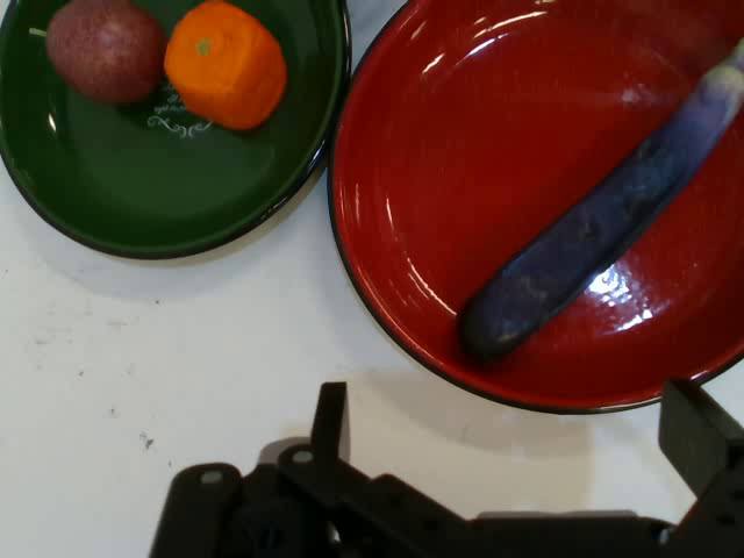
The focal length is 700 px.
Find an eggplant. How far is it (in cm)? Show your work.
Location: (551, 272)
Endpoints: (596, 187), (641, 235)
Apparent size = √((641 − 596)² + (235 − 187)²) = 66 px
True size ≈ 3.2 cm
Depth = focal length × true size / apparent size = 700 × 3.2 / 66 = 33.9 cm
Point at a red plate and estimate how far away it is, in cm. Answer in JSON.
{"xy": [489, 113], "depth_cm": 39.6}
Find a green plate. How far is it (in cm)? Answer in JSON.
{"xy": [143, 180], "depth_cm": 43.2}
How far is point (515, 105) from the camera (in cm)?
39.3
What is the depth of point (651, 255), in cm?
37.1
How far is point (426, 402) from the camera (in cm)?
38.7
